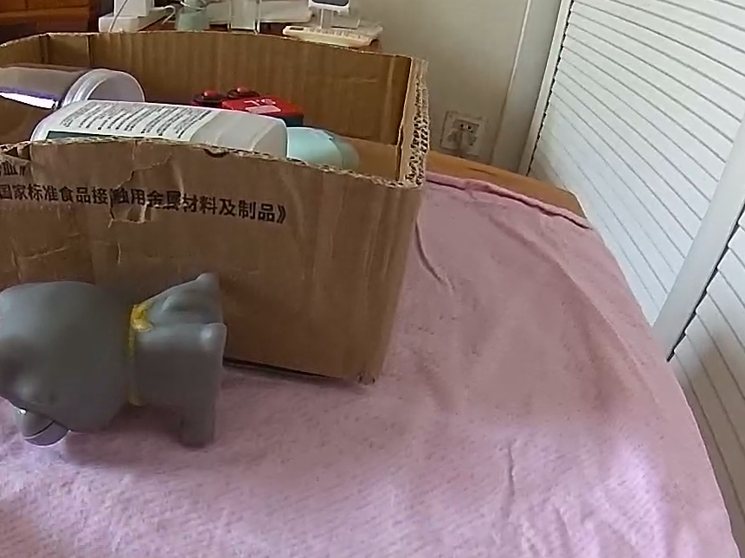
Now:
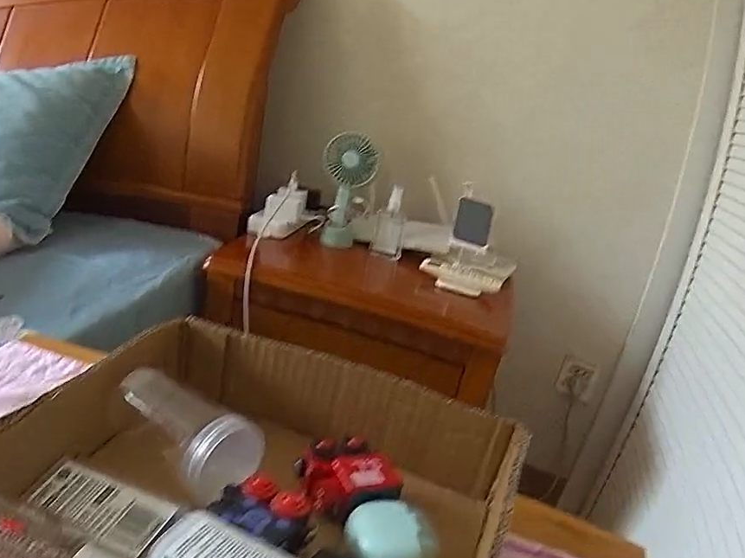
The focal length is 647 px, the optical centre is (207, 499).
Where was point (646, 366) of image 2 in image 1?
[534, 109]
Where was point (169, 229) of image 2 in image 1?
hidden
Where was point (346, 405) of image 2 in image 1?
[227, 73]
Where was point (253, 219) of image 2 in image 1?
[103, 19]
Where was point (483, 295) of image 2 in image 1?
[352, 51]
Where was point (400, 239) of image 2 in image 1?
[257, 14]
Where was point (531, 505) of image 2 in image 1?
[445, 156]
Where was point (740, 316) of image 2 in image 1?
[622, 40]
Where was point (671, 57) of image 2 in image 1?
out of view
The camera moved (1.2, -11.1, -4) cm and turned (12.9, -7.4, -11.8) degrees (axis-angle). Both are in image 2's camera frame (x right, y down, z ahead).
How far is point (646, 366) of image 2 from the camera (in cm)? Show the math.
Match in image 1: (534, 109)
Lens distortion: too large to triangulate
Estimated depth ~ 106.0 cm
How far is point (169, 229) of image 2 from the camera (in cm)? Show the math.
Match in image 1: hidden, so can't triangulate
Estimated depth ~ 111.9 cm
